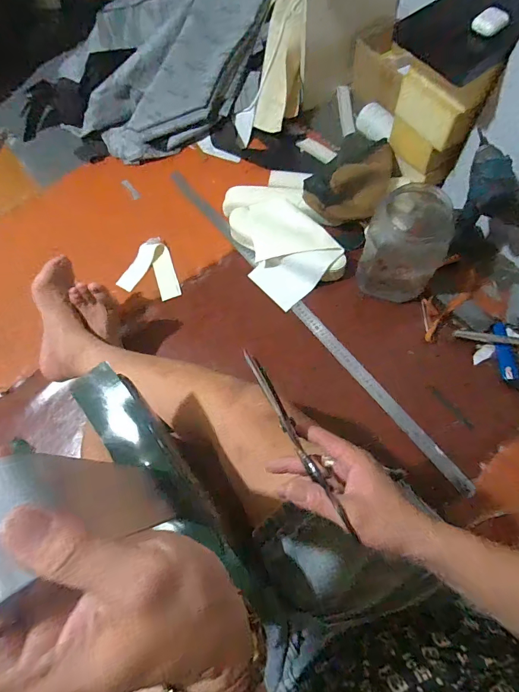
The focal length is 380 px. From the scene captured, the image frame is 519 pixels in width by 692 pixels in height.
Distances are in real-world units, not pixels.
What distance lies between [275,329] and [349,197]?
33.9cm

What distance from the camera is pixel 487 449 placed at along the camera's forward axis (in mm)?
758

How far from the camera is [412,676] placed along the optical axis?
0.315 m

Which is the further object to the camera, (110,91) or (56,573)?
(110,91)

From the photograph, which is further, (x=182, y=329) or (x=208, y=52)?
(x=208, y=52)

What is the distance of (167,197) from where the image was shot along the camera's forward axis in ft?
3.326

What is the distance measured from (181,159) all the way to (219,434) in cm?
85.1

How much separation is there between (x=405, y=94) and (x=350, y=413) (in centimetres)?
67.1

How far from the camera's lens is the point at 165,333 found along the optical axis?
2.878 feet

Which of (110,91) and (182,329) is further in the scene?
(110,91)

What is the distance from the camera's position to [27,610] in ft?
0.563

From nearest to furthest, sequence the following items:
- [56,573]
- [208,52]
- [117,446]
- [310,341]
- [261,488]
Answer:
[56,573], [117,446], [261,488], [310,341], [208,52]

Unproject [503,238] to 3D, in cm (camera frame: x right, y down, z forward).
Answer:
(55.6, -24.5, 87.1)

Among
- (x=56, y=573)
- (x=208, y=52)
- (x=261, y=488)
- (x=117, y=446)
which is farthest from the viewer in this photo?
(x=208, y=52)

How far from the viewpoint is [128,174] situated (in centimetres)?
104.4

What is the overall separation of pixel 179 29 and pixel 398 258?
3.108 ft

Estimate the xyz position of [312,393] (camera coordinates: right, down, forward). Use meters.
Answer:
(0.109, 0.099, 0.792)

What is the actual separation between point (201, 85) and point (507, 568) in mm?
1217

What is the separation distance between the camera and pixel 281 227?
875 millimetres

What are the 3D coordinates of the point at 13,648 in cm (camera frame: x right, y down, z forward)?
(-10.4, 12.8, 16.2)

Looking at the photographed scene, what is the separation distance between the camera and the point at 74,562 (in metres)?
0.169

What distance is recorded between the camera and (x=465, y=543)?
1.124 feet

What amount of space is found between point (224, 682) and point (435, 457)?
64.2 cm
